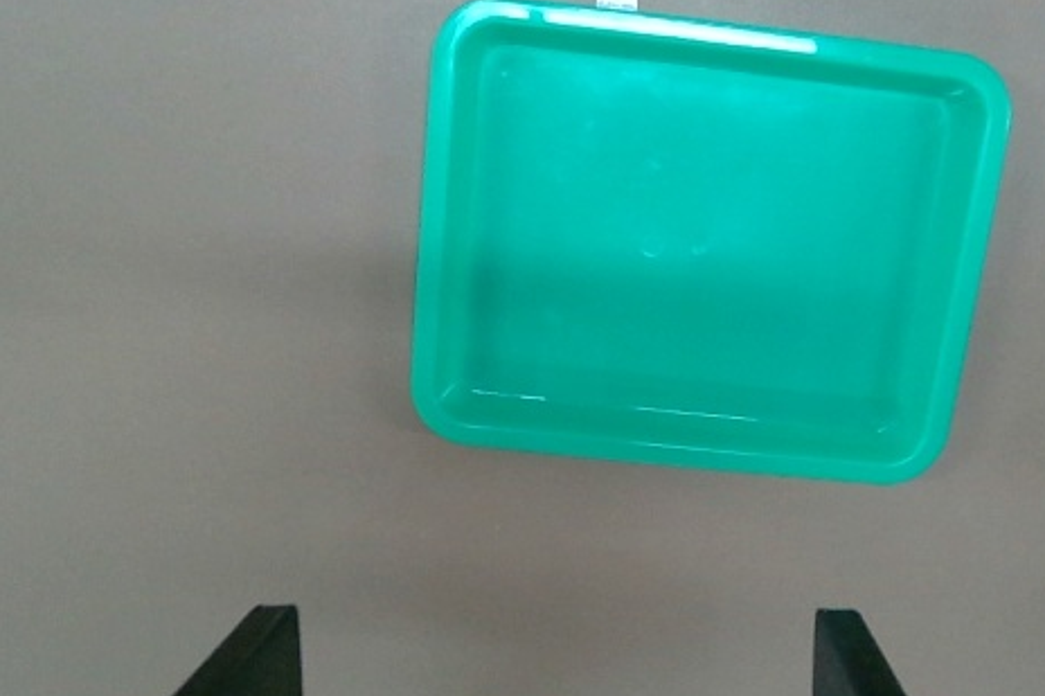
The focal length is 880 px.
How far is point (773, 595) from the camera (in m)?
0.594
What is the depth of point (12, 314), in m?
0.540
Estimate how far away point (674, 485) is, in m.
0.574
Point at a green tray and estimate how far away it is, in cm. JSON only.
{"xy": [706, 237], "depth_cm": 53.9}
